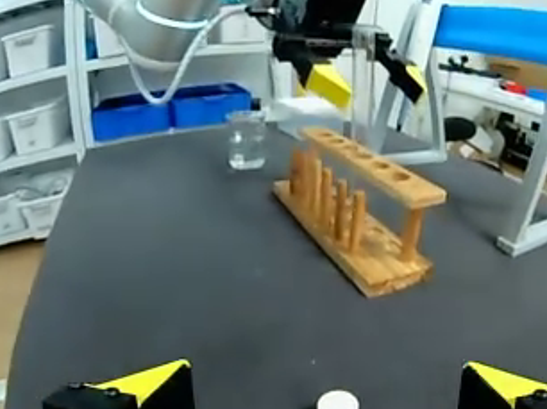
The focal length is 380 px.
Input: The point at (199, 208) is how far from the camera (cm)?
Output: 46.7 centimeters.
Input: Find the real distance, not the image one, between the point at (517, 300) and the point at (463, 90). Measure in cm.
Output: 224.5 centimeters.
Input: Taking 100 centimeters as the threshold, is the point at (68, 36) beyond it from the camera? Answer yes or no.
Output: Yes.
Input: What depth does the camera see the point at (526, 236) at (cm)?
Output: 34.4 centimeters.
Input: Guess how far the point at (517, 300) is from the lens. Measure in cm.
Output: 26.9 centimeters.
Input: For my depth test, please say which of the point at (492, 240) and the point at (16, 356) is the farther object.
Output: The point at (492, 240).
